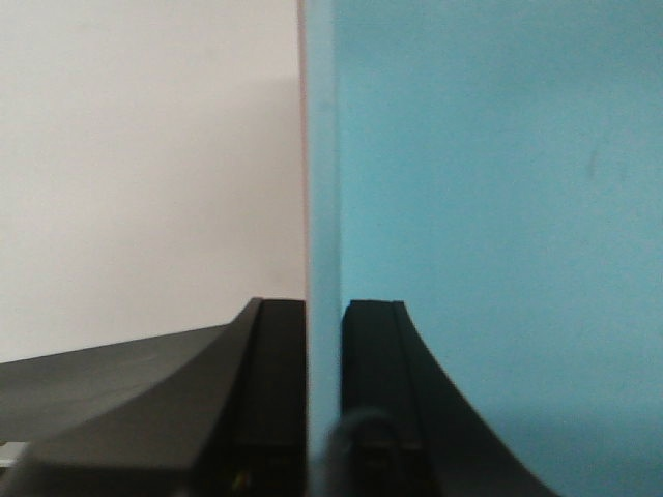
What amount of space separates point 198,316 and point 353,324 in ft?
0.712

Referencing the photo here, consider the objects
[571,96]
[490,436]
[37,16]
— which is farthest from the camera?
[37,16]

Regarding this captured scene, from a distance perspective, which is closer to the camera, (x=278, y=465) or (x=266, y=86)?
(x=278, y=465)

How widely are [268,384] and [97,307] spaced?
24.1 centimetres

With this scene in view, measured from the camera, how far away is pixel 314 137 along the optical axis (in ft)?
0.275

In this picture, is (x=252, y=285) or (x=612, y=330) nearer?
(x=612, y=330)

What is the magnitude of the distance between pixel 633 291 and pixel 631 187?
3.9cm

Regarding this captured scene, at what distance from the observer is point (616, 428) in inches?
7.58

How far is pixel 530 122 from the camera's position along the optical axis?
0.625 ft

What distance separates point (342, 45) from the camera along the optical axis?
19.9 cm

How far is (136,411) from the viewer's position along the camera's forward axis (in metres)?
0.070

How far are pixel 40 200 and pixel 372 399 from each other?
27.0 centimetres

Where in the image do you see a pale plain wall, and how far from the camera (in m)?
(144,154), 0.291 m

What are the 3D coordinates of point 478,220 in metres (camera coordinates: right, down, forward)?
(0.060, -0.002, 0.193)

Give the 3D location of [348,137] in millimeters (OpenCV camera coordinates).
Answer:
(11, -35, 204)

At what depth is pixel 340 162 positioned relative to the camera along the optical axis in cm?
20.6

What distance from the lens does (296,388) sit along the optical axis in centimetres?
8.5

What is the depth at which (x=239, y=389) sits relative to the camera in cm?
8.1
